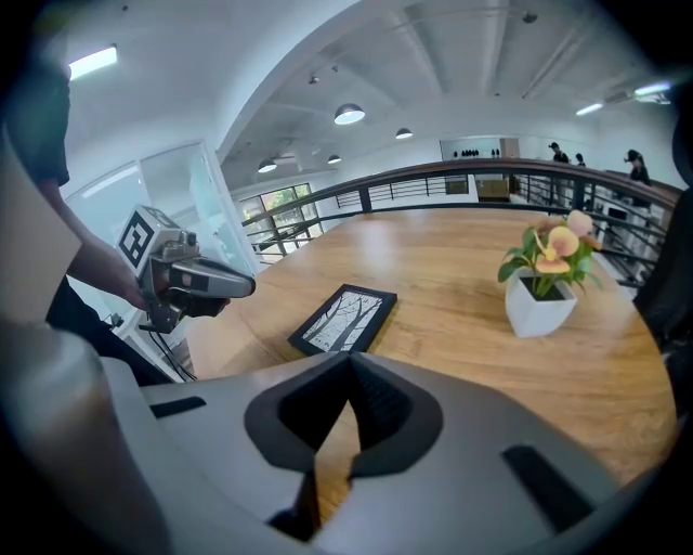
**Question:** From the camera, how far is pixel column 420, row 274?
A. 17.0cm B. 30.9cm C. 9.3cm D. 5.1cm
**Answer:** B.

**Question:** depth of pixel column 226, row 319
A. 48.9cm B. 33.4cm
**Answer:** B.

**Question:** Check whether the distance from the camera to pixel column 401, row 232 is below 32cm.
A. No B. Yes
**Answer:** A.

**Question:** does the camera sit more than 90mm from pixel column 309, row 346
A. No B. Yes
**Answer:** B.

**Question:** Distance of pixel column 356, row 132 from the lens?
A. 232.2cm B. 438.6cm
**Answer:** B.

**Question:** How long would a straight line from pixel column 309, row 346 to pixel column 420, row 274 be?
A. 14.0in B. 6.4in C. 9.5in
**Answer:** C.

